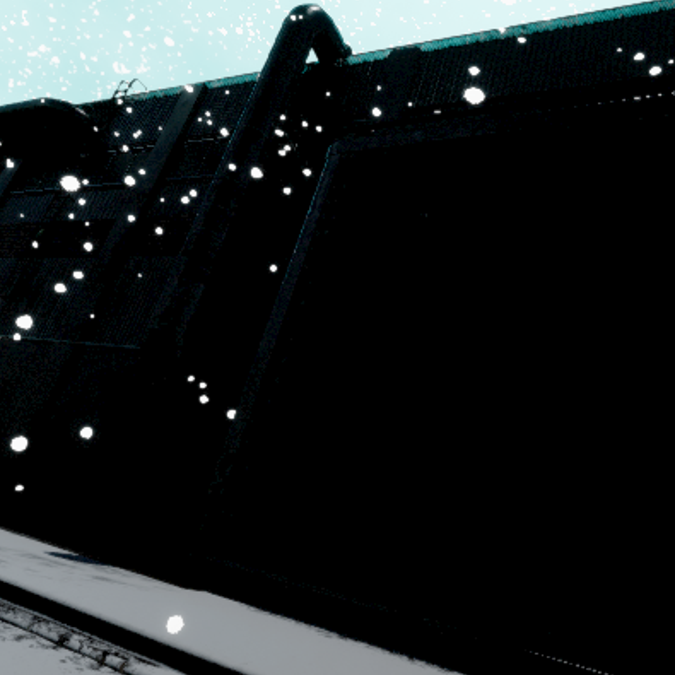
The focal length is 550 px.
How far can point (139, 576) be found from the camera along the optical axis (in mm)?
10604

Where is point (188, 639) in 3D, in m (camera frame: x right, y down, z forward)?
(-1.50, 3.16, 5.85)

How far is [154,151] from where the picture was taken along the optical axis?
62.7 feet

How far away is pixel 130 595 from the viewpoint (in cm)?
816

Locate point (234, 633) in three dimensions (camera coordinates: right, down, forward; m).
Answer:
(-1.24, 3.76, 7.06)

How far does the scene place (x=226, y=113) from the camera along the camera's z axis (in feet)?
61.3

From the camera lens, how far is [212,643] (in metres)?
6.12

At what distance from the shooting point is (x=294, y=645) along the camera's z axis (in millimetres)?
7213

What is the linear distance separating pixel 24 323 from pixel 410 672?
6.34 meters

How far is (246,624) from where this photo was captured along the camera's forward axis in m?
8.01

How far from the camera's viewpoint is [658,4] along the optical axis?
40.8 feet

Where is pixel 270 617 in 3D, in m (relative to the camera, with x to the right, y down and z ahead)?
(-1.04, 4.73, 9.30)

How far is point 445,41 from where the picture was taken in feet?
49.9
